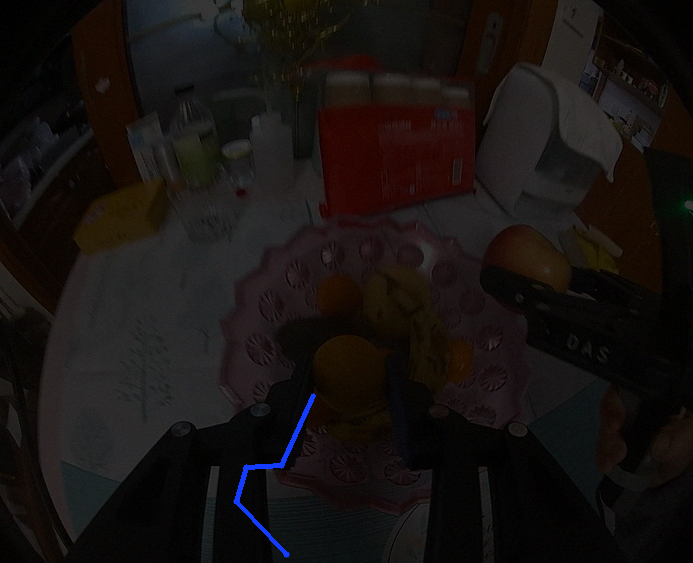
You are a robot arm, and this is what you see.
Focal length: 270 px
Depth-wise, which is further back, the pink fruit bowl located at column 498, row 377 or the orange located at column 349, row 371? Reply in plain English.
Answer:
The pink fruit bowl, it's more distant.
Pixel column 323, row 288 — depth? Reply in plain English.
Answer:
Approximately 24.5 cm.
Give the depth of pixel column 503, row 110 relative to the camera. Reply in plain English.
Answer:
Roughly 32.4 cm.
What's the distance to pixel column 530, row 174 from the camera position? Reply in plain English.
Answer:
Around 32.6 cm.
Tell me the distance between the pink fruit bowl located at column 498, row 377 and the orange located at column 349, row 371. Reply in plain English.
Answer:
Just about 18.5 cm.
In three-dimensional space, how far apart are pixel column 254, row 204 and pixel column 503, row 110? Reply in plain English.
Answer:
I'd say 46.3 cm.
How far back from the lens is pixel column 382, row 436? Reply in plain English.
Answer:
Looks like 18.3 cm.
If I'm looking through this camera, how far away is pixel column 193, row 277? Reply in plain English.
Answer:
About 29.8 cm.
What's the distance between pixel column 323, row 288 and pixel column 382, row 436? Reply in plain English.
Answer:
roughly 13.9 cm
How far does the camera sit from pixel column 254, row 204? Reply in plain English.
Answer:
37.7 cm or so.
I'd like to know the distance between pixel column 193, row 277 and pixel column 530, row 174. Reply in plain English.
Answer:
Looks like 52.6 cm.
